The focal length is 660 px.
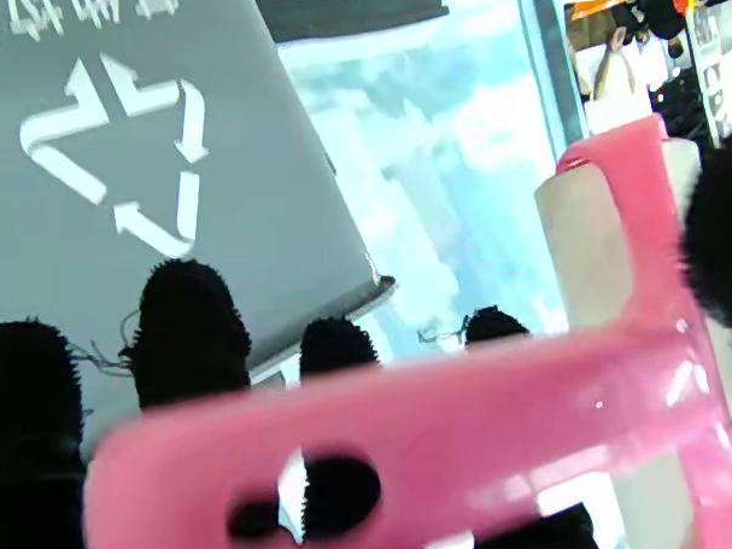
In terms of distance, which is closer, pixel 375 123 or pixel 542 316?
pixel 375 123

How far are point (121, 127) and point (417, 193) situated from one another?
0.608 meters

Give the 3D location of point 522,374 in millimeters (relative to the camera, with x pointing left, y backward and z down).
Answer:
(-23, -95, 15)

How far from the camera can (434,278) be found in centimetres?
83.6

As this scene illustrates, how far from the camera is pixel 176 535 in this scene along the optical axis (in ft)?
0.239

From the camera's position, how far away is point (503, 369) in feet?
0.307

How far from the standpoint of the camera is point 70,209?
26.5 cm

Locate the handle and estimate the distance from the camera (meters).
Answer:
(397, 466), 0.082 meters

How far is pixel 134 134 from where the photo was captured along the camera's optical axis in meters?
0.281

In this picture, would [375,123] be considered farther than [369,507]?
Yes

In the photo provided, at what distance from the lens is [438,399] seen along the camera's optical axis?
0.285ft

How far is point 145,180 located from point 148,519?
22.9cm

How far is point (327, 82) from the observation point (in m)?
0.786

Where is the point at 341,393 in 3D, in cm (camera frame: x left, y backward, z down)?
(0.3, -8.3, 1.5)

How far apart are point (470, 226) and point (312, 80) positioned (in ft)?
1.027

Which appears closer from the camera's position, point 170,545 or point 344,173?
point 170,545

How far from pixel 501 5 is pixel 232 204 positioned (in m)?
0.891

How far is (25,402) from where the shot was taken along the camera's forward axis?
11.3cm
